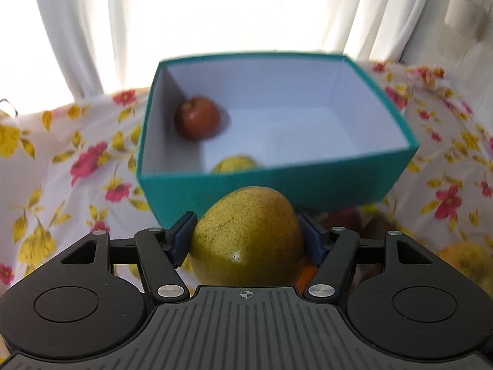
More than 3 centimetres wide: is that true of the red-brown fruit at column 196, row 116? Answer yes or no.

Yes

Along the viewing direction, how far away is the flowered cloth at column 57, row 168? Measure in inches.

Close to 12.8 inches.

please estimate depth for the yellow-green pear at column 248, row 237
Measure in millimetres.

101 millimetres, roughly.

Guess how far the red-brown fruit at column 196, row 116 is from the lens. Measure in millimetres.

Roughly 346 millimetres from the viewpoint.

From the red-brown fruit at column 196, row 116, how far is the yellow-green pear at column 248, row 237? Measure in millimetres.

My estimate is 268 millimetres.

